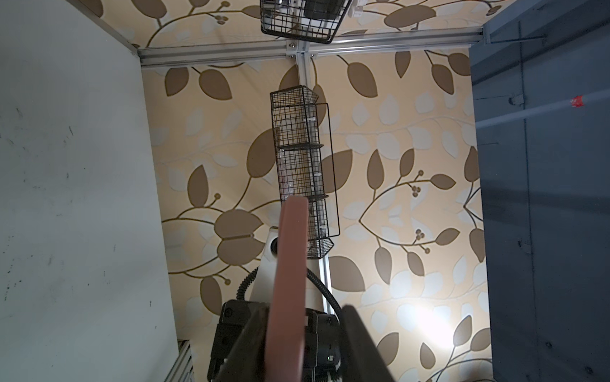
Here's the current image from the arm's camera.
which farther the spot at [464, 286] or the phone case at [286, 284]: spot at [464, 286]
the spot at [227, 27] z distance from camera (inches): 21.7
farther target (the spot at [79, 195], the spot at [463, 344]): spot at [463, 344]
more distant: the spot at [23, 50] or the spot at [378, 22]: spot at [378, 22]
measured depth of the spot at [22, 25] (inches): 12.0
